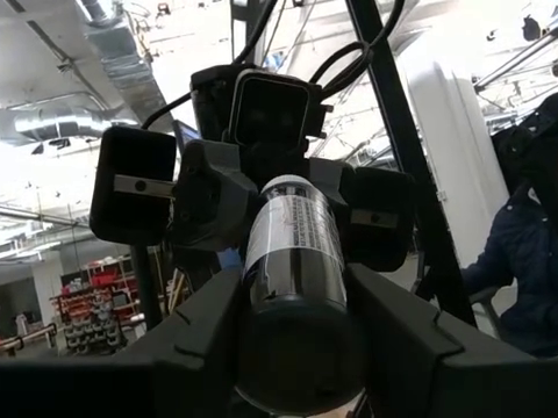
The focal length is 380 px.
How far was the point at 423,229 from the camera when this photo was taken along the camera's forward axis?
1.893 feet

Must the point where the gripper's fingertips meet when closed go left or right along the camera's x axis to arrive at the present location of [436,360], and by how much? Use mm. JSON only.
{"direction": "right", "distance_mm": 20}

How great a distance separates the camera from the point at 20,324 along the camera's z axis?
4417mm

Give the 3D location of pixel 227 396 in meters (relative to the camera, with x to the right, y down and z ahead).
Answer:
(-0.011, 0.039, 0.077)

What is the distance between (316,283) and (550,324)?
1413 millimetres

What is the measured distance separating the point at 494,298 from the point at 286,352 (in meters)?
1.647

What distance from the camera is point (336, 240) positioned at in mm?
114

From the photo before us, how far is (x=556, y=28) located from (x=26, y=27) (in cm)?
478.4

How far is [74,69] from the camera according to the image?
122.55 inches

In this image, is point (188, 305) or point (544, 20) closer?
point (188, 305)

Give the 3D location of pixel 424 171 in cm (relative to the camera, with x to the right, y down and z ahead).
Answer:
(22.1, -5.7, 58.2)

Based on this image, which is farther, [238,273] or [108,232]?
[108,232]

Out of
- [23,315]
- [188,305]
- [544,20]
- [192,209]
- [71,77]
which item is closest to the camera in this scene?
[188,305]

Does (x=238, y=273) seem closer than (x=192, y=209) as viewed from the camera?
Yes

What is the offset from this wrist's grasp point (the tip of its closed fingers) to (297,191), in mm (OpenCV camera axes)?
(1, -26, 22)

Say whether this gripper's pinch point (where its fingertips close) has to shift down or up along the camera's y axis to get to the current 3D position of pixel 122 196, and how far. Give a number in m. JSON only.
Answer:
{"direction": "up", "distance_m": 0.027}

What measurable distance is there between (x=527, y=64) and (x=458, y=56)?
68.49 inches

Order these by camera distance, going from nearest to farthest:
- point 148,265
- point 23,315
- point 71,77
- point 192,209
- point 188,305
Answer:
point 188,305 → point 192,209 → point 148,265 → point 71,77 → point 23,315

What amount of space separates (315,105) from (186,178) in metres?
0.099

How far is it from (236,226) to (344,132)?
4.551 meters

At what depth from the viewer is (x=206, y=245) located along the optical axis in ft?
0.618

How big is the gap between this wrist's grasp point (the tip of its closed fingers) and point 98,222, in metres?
0.137

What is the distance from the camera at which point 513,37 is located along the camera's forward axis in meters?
4.260

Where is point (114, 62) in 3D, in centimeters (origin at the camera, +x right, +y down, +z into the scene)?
(-120.0, -107.0, 268.2)

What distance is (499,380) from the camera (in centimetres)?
4.8

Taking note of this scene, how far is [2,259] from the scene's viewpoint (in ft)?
14.966

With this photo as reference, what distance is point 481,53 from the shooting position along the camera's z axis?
443.8 centimetres
